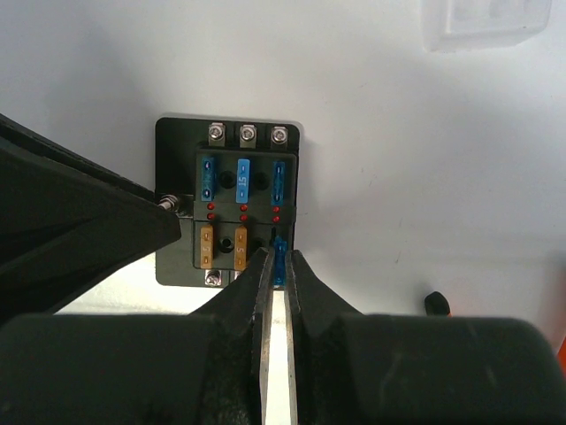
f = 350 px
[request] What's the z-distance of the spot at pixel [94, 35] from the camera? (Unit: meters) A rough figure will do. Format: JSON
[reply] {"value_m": 0.16}
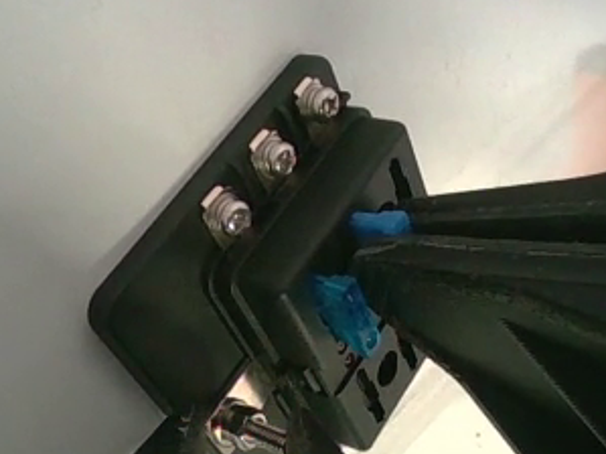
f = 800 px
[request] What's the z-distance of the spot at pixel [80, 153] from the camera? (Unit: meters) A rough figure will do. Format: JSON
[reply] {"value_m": 0.12}
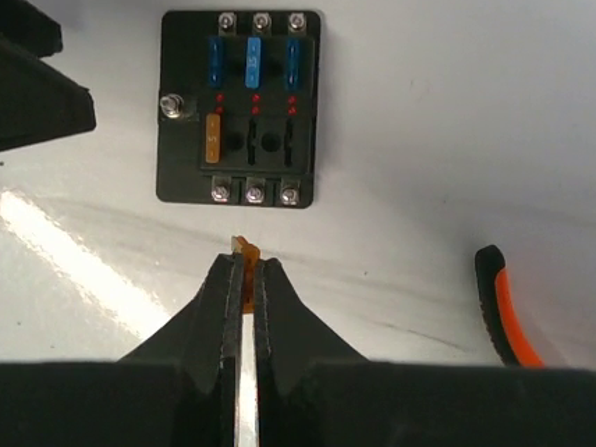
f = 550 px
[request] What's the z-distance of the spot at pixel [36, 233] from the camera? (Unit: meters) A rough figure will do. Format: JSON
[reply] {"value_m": 0.25}
